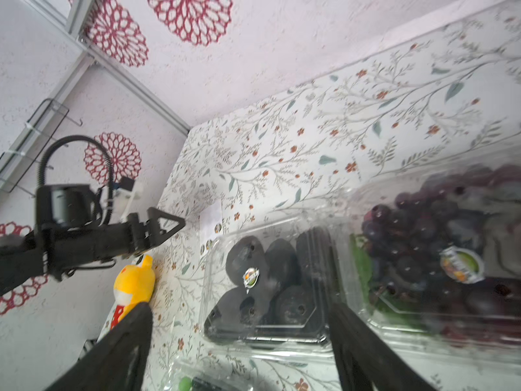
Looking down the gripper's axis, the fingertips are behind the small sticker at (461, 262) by 61 millimetres.
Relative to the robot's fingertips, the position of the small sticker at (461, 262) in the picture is higher.
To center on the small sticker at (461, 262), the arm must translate right.
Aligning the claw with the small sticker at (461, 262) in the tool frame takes 162 millimetres to the right and 28 millimetres down.
